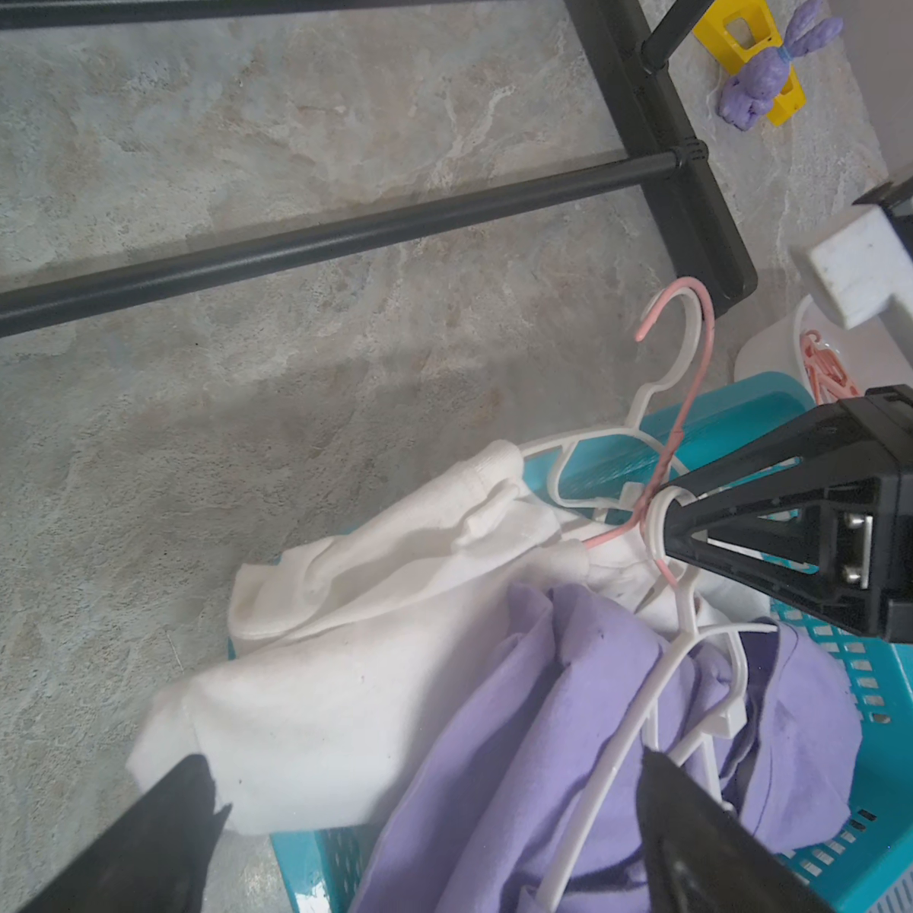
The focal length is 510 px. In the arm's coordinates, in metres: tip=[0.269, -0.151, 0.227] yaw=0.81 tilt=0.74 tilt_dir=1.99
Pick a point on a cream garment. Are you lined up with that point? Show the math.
Cream garment: pixel (367, 629)
Where the gripper would land if lowered straight down: (351, 692)
Error right in the image ≈ 0.005 m
Error up in the image ≈ 0.018 m
Image right, in the arm's axes = (cos(yaw), sin(yaw)) = (cos(0.81), sin(0.81)) = (0.689, 0.724)
Image up, in the arm's axes = (-sin(yaw), cos(yaw)) = (-0.724, 0.689)
Move = error right × image right + error up × image up = 0.005 × (0.689, 0.724) + 0.018 × (-0.724, 0.689) = (-0.010, 0.016) m
New position = tip + move = (0.269, -0.151) + (-0.010, 0.016) = (0.259, -0.135) m
Length of the move = √((-0.010)² + 0.016²) = 0.019 m
Lined up (within 0.02 m)? 0.019 < 0.02, so yes
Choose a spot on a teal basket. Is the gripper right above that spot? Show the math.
Teal basket: pixel (858, 870)
Where the gripper would land if lowered straight down: (351, 692)
Error right in the image ≈ 0.275 m
Error up in the image ≈ -0.105 m
Image right, in the arm's axes = (cos(yaw), sin(yaw)) = (cos(0.81), sin(0.81)) = (0.689, 0.724)
Image up, in the arm's axes = (-sin(yaw), cos(yaw)) = (-0.724, 0.689)
Move = error right × image right + error up × image up = 0.275 × (0.689, 0.724) + (-0.105) × (-0.724, 0.689) = (0.265, 0.127) m
New position = tip + move = (0.269, -0.151) + (0.265, 0.127) = (0.534, -0.024) m
Length of the move = √(0.265² + 0.127²) = 0.294 m
Lined up (within 0.02 m)? 0.294 ≥ 0.02, so no
